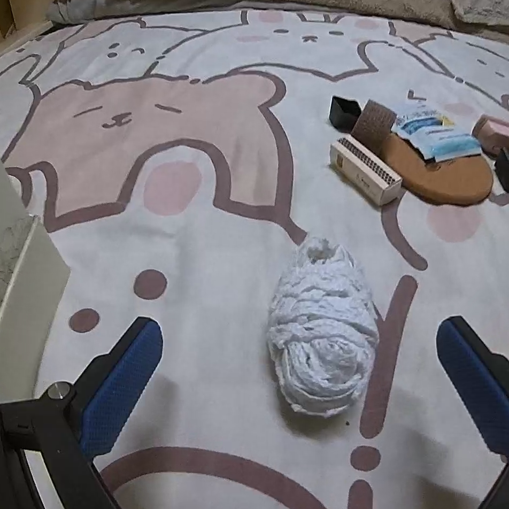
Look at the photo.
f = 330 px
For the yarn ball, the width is 1.8 inches.
